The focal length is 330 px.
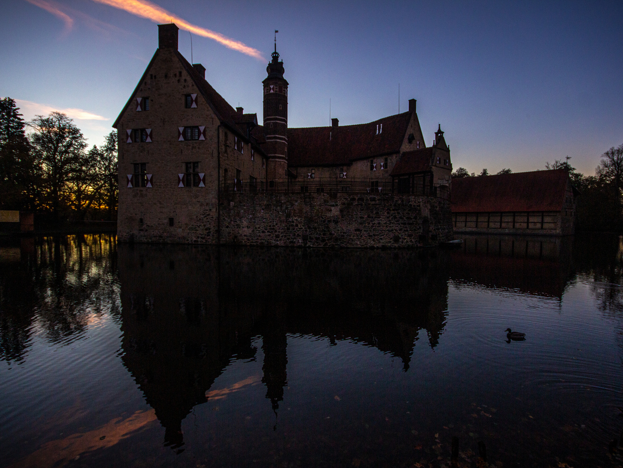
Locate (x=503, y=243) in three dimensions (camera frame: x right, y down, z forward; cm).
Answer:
(1750, 88, 3036)

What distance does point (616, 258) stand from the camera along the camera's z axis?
21.0 metres

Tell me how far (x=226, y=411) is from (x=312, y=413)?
114 cm

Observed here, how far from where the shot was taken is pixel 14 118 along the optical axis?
45.6 m

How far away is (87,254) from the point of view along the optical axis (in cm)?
2014

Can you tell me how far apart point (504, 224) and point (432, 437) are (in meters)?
48.6

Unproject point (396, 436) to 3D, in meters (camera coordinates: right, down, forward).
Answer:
(1.01, 2.39, 3.94)

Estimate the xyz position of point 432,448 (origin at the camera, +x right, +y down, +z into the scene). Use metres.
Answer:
(1.36, 2.40, 3.74)

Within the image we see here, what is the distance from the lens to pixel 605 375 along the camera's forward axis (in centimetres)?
553

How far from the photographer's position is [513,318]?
8.52m

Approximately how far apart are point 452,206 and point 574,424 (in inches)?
1928

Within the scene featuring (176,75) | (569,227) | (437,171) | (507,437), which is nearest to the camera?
(507,437)

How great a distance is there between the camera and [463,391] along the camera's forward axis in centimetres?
494

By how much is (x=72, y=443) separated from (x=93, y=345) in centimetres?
310

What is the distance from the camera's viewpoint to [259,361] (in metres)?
5.97

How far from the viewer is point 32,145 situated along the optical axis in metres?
40.3

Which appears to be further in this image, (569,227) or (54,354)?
(569,227)

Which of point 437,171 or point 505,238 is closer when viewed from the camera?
point 437,171

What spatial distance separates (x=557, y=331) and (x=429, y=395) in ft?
15.8

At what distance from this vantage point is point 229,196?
2530 cm

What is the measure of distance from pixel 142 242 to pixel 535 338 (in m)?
26.3

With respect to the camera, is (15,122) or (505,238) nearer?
(505,238)

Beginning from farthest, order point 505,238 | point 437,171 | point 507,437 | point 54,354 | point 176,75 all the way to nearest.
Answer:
point 505,238
point 437,171
point 176,75
point 54,354
point 507,437
